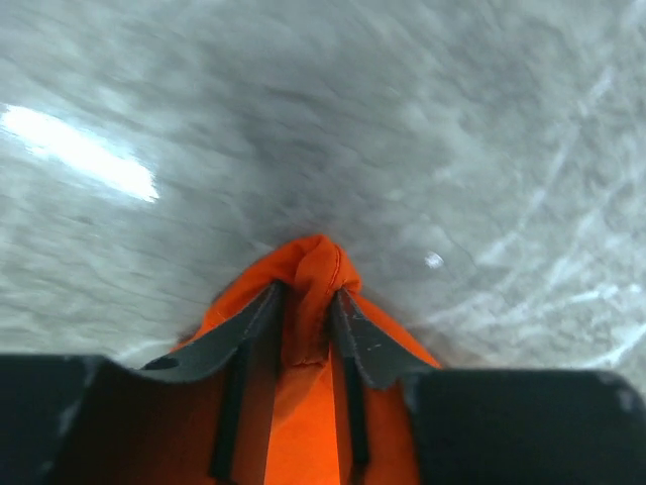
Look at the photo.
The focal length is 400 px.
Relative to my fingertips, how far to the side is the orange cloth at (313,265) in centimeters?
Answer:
right by 0.3
